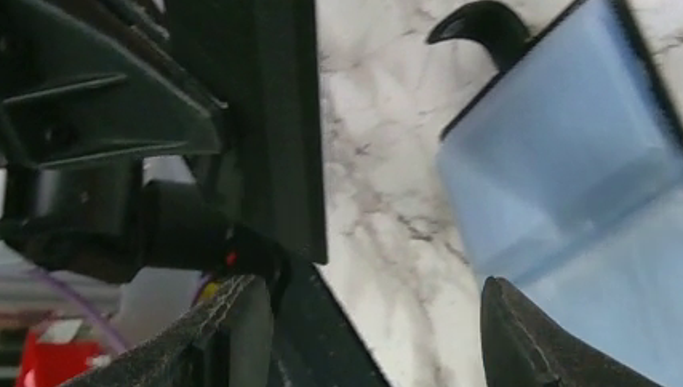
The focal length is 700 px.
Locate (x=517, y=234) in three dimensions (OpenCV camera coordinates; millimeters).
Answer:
(64, 15, 247)

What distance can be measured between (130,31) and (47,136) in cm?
5.3

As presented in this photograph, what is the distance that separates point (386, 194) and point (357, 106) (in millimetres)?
63

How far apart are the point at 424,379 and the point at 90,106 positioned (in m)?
0.178

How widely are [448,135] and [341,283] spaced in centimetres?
12.3

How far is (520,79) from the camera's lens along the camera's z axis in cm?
25.1

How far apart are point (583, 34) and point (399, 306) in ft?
0.510

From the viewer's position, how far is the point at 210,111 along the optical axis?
0.189m

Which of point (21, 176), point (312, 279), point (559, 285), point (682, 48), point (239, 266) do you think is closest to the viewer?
point (682, 48)

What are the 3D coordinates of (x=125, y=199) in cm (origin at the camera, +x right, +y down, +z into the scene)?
(-13.4, 0.4, 44.7)

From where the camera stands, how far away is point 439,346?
0.972ft

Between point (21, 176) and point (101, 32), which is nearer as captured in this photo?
point (101, 32)

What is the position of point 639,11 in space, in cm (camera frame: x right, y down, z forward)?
(9.9, -6.0, 22.3)

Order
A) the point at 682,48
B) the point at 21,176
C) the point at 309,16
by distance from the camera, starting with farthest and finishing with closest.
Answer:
the point at 21,176 → the point at 682,48 → the point at 309,16

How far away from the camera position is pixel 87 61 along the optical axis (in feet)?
0.681

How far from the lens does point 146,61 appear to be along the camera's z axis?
0.638 feet

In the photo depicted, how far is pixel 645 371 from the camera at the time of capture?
0.193 m

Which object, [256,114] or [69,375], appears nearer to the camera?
[256,114]

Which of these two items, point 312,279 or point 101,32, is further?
point 312,279

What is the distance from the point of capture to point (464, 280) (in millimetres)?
285

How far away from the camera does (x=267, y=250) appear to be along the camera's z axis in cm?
45.4

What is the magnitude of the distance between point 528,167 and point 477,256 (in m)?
0.043

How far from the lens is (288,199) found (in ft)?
0.633
